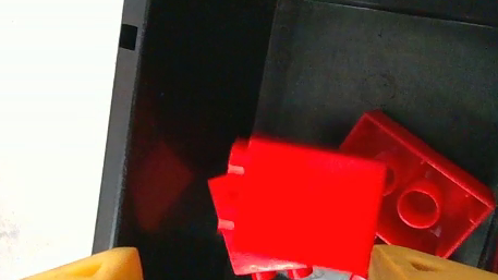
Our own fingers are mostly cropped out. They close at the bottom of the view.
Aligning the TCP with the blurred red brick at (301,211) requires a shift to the right.
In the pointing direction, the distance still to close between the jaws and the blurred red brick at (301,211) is 2.1 cm.
